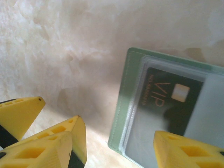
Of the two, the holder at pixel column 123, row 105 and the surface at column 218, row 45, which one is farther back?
The holder at pixel column 123, row 105 is further.
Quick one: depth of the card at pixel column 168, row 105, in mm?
It's 97 mm away.
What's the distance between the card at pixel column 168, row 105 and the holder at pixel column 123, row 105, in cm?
My estimate is 3.9 cm.
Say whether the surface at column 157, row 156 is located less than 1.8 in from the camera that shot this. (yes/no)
no
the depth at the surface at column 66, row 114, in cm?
It's about 19.5 cm away.
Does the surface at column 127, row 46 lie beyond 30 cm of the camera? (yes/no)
no
